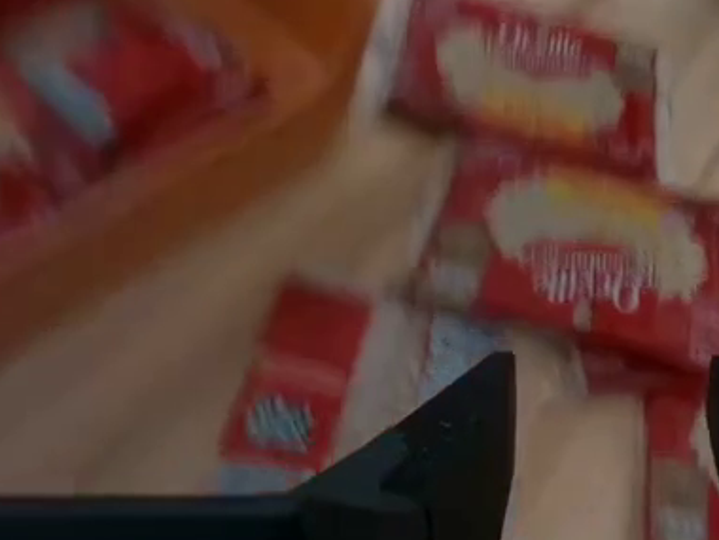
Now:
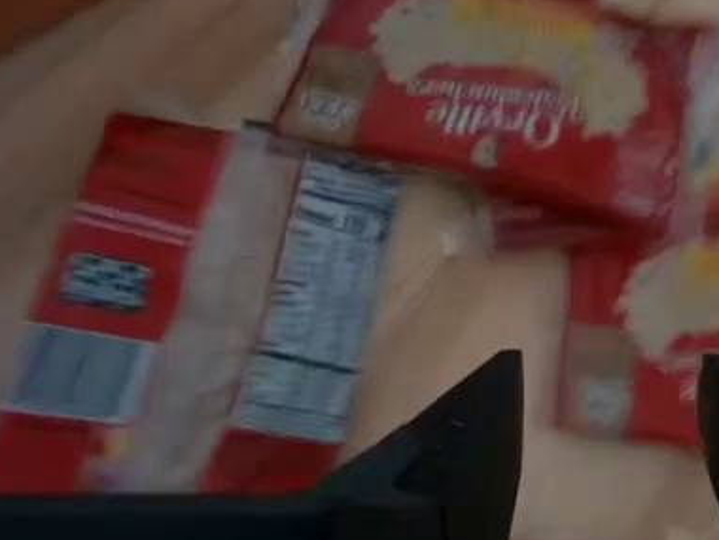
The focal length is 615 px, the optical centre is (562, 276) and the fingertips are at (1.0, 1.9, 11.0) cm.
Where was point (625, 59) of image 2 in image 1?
[687, 233]
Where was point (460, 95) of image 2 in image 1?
[558, 267]
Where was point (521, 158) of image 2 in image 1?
[611, 319]
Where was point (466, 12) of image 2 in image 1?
[557, 196]
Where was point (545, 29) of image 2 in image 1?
[620, 208]
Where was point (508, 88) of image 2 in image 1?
[595, 259]
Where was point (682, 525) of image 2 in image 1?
out of view
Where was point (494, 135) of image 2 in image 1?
[588, 300]
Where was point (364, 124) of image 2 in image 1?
[483, 291]
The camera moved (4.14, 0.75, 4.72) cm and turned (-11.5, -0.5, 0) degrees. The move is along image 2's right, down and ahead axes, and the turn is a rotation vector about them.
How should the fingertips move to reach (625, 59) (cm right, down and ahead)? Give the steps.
In image 1: (687, 233)
Lens distortion: small
Corrected for the turn = (687, 233) rotated by (11.5, 0.5, 0) degrees = (697, 105)
Parallax in x = 697 - 625 = 72 px
Pixels from centre = 697 - 562 = 135 px
Depth = (focal length * move right - pixels from centre * move ahead) / parallax = (615 * 4.14 - 135 * 4.72) / 72 = (2546.1 - 637.2) / 72 = 1908.9 / 72 = 26.5 cm
Right of the camera = (x - centre x) * depth / focal length = (625 - 562) * 26.5 / 615 = 2.7 cm
Down from the camera = (y - centre y) * depth / focal length = (59 - 276) * 26.5 / 615 = -9.4 cm
From the fingertips = (right, down, depth) - fingertips = (2.7, -9.4, 26.5) - (1.0, 1.9, 11.0) = (1.7, -11.3, 15.5) cm
Between the fingers? no
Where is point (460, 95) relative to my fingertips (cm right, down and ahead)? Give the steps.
In image 1: (558, 267)
Lens distortion: small
Corrected for the turn = (558, 267) rotated by (11.5, 0.5, 0) degrees = (563, 141)
Parallax in x = 563 - 460 = 103 px
Pixels from centre = 563 - 562 = 1 px
Depth = (focal length * move right - pixels from centre * move ahead) / parallax = (615 * 4.14 - 1 * 4.72) / 103 = (2546.1 - 4.72) / 103 = 2541.38 / 103 = 24.7 cm
Right of the camera = (x - centre x) * depth / focal length = (460 - 562) * 24.7 / 615 = -4.1 cm
Down from the camera = (y - centre y) * depth / focal length = (95 - 276) * 24.7 / 615 = -7.3 cm
From the fingertips = (right, down, depth) - fingertips = (-4.1, -7.3, 24.7) - (1.0, 1.9, 11.0) = (-5.1, -9.2, 13.7) cm
Between the fingers? no
